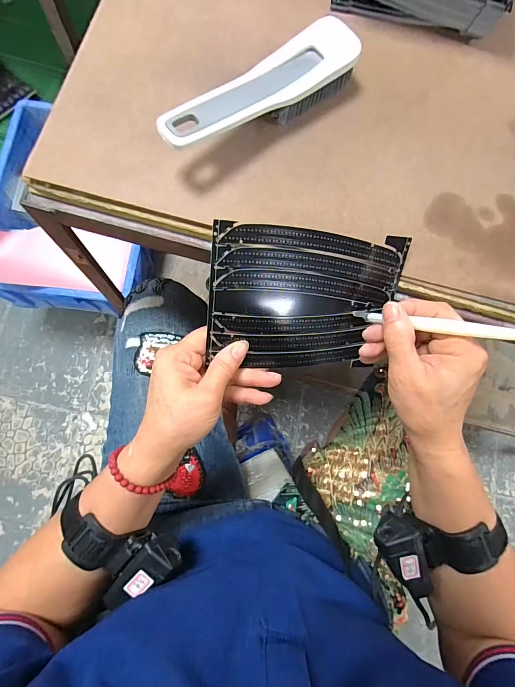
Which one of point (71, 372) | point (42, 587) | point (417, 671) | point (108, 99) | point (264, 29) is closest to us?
point (417, 671)

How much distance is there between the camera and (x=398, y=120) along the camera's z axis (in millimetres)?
333

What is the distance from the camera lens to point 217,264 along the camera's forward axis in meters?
0.260

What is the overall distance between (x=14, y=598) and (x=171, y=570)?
122 mm

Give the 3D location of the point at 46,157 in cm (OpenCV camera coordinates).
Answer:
(-16.9, -14.8, 28.3)

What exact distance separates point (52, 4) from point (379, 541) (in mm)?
1104

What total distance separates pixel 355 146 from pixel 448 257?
0.431 feet

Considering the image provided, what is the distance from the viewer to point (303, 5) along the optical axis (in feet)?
1.161

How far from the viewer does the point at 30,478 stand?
37.30 inches

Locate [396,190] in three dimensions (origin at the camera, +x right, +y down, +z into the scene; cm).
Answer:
(12.4, -13.6, 31.7)

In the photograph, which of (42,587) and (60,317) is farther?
(60,317)

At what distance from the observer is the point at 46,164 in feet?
0.930

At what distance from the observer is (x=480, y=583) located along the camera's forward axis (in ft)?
0.940

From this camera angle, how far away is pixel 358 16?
362 millimetres

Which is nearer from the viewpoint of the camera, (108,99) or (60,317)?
(108,99)

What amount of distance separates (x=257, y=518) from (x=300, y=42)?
45.2 centimetres

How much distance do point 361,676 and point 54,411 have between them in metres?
0.989

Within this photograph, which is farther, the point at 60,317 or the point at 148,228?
the point at 60,317

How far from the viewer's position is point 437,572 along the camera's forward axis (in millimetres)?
304

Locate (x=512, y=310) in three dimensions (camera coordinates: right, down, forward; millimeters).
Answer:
(220, -29, 307)

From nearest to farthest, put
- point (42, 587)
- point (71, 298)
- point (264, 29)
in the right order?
point (42, 587) → point (264, 29) → point (71, 298)

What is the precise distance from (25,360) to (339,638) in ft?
3.493

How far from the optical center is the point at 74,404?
99.1cm
